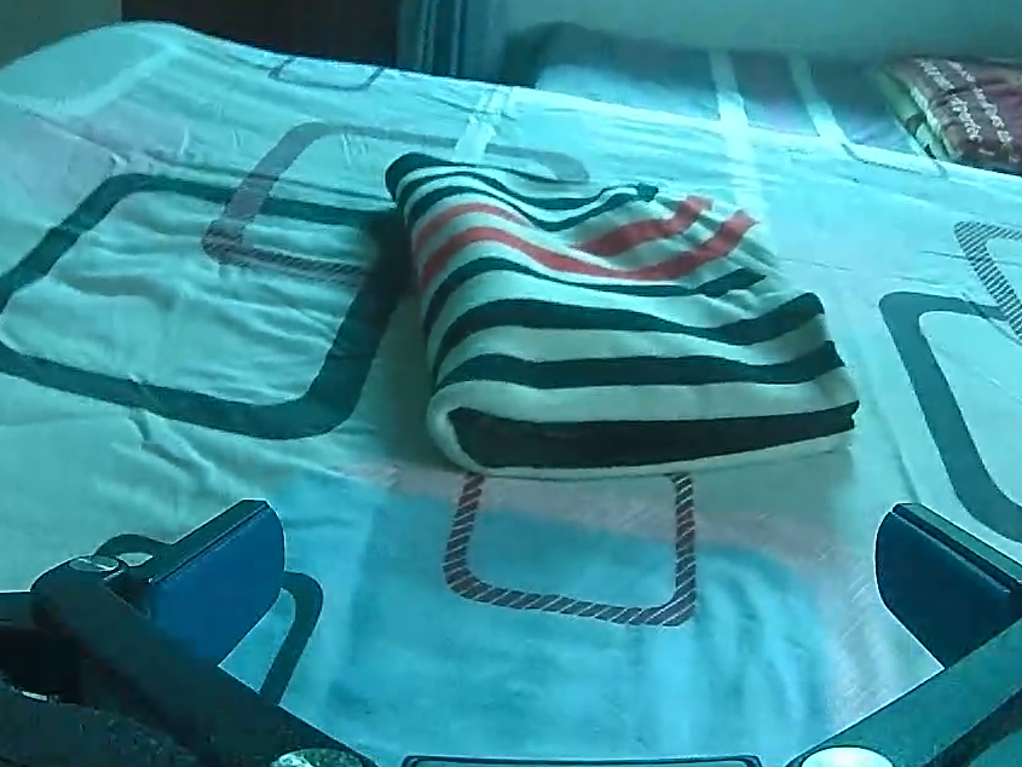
At which pixel can you see the striped garment, and how far away, in inches? Answer in JSON.

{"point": [621, 341], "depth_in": 17}

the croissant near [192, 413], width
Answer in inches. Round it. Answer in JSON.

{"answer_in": null}

